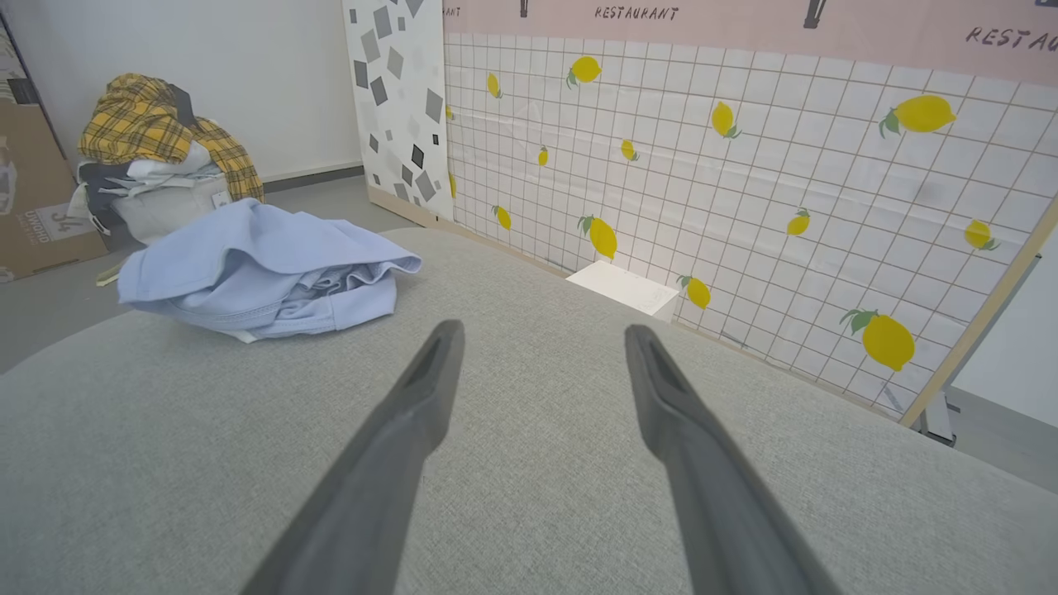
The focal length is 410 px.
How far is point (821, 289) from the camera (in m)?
0.735
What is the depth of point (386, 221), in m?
1.552
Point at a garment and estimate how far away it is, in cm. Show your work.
Position in the image: (266, 271)
Edge pixels: (253, 340), (283, 210)
Span in pixels = sqrt((283 - 253)^2 + (340 - 210)^2) = 133 px
Real span ≈ 11.8 cm
Depth = focal length * real span / span in pixels = 410 * 11.8 / 133 = 36.4 cm
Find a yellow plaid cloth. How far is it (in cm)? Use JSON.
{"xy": [134, 130], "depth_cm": 103.6}
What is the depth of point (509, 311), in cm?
41.2
